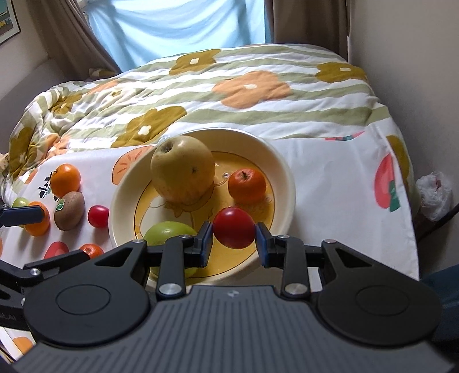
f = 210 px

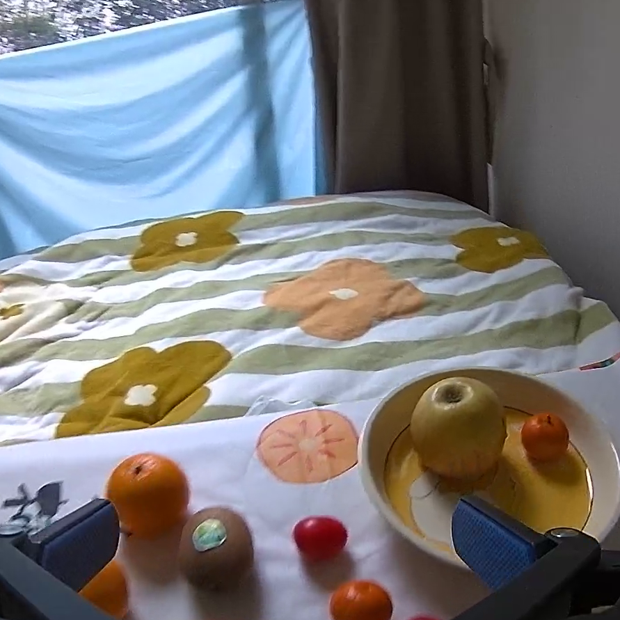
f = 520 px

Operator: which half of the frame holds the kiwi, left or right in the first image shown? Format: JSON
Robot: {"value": "left"}
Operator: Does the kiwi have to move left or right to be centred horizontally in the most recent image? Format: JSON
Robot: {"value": "right"}
